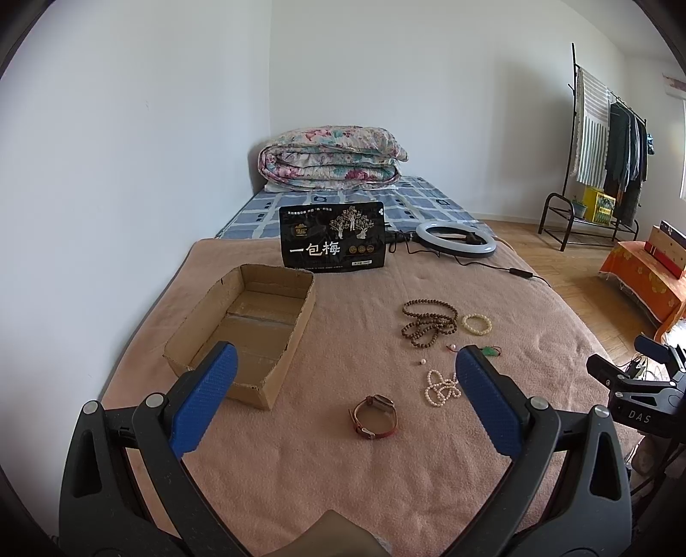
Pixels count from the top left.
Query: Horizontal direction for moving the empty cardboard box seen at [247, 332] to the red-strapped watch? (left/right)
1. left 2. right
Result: 2
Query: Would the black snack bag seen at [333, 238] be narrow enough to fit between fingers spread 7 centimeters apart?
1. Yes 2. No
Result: 2
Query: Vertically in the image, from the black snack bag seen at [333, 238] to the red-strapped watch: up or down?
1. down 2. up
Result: 1
